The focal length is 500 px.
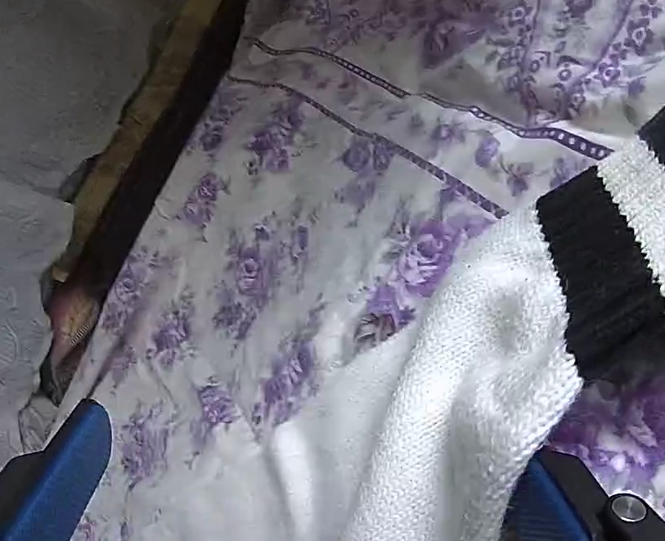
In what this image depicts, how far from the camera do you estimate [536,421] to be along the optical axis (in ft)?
0.305

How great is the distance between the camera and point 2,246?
48.9 centimetres

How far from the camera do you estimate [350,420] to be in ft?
0.559

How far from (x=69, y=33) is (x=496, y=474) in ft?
1.887

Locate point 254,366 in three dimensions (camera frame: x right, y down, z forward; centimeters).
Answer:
(-3.9, 4.9, 25.3)

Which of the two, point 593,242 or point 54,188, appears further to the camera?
point 54,188

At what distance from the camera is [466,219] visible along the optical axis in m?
0.170

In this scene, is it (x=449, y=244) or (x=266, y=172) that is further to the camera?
(x=266, y=172)

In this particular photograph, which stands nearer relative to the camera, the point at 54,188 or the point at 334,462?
the point at 334,462

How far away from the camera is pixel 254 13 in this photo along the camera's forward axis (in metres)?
0.416

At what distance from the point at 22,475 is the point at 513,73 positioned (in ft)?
0.653

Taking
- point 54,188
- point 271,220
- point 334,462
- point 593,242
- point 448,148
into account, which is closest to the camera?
point 593,242

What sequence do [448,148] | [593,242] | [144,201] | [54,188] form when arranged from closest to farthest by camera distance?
[593,242] → [448,148] → [54,188] → [144,201]

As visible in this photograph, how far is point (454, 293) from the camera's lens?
5.55 inches

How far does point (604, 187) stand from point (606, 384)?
0.162 feet

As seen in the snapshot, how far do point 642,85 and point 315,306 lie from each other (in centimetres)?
16.2

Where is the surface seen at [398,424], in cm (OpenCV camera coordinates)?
(1.8, 4.2, 13.2)

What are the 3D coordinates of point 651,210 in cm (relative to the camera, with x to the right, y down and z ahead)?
(7.3, -1.3, 9.8)

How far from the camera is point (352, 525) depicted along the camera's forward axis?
13.0 cm

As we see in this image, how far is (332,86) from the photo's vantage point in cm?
30.2

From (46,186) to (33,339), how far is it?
0.654 ft

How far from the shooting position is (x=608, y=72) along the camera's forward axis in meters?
0.134

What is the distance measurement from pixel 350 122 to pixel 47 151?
1.250ft
